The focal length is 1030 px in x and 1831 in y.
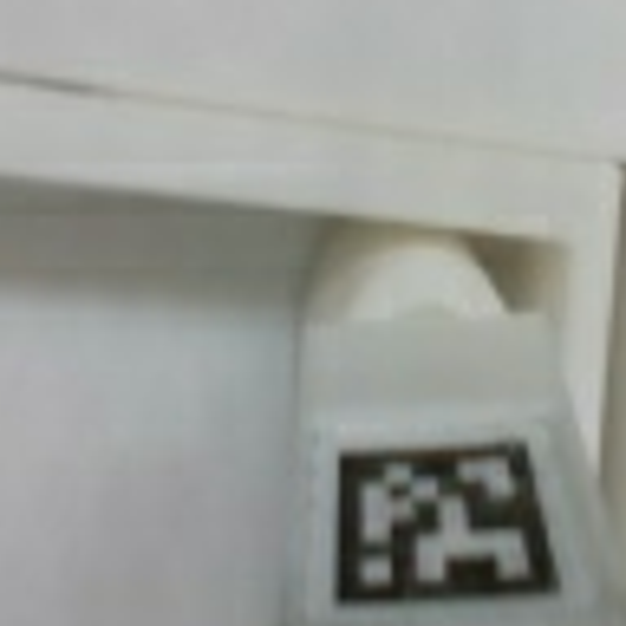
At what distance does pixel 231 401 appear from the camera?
0.546ft

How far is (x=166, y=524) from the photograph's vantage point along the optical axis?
0.553 feet

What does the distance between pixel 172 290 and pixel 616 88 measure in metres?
0.070

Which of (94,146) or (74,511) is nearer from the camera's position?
(94,146)

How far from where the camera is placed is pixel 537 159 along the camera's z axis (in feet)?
0.448

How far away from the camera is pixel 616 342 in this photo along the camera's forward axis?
0.465ft

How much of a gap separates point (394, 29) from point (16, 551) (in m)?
0.079

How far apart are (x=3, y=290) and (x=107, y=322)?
0.051 feet

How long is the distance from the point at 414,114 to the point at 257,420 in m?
0.046

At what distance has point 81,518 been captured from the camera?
168mm

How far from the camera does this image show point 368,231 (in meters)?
0.150

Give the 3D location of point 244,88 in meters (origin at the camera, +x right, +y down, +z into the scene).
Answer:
(-0.009, -0.016, 0.133)

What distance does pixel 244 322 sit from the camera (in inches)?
6.49

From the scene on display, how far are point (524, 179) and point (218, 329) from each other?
53 mm

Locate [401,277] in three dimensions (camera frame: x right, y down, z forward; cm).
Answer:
(1.2, -0.3, 14.2)

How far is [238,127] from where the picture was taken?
0.439ft

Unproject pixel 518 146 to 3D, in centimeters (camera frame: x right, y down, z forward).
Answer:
(2.8, -1.3, 13.6)

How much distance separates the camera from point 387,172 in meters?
0.136

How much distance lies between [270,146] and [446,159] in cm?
2.3
